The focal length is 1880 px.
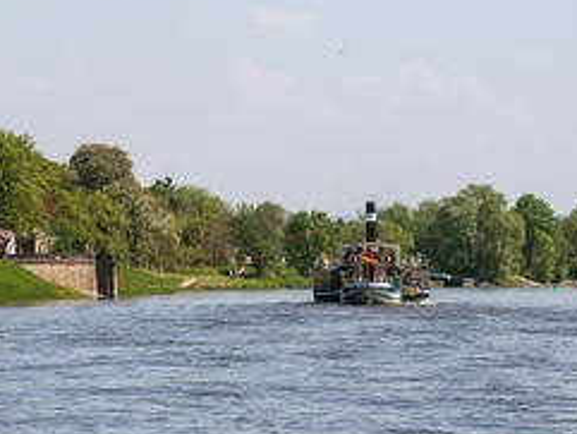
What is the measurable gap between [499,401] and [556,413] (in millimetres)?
3042

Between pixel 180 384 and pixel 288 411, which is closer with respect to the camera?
pixel 288 411

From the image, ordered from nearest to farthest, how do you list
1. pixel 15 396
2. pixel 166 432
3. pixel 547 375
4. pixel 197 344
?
1. pixel 166 432
2. pixel 15 396
3. pixel 547 375
4. pixel 197 344

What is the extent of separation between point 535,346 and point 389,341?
6.59 m

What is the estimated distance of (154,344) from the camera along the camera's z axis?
238 ft

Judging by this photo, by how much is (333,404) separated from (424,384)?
261 inches

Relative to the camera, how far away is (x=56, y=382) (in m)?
49.8

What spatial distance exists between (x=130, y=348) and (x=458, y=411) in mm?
28196

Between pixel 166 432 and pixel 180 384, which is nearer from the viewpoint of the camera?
pixel 166 432

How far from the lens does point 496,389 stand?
48174mm

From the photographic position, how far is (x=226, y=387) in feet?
160

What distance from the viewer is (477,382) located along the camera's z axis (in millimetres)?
50858

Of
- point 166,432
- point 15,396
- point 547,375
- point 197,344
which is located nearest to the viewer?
point 166,432

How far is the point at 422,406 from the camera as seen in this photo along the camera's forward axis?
141 feet

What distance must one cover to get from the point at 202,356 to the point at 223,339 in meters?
13.4

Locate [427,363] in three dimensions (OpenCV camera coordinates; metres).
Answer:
(4.30, 4.54, 59.63)

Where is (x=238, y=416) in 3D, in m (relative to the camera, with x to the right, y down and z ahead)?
(-1.08, 4.23, 40.43)

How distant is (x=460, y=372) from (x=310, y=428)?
691 inches

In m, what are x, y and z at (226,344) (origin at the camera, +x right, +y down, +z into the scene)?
(-2.39, 4.86, 72.52)

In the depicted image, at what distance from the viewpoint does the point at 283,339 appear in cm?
7655

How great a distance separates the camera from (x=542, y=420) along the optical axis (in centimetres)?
3979

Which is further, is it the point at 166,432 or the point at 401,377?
the point at 401,377

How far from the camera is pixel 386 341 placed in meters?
75.1
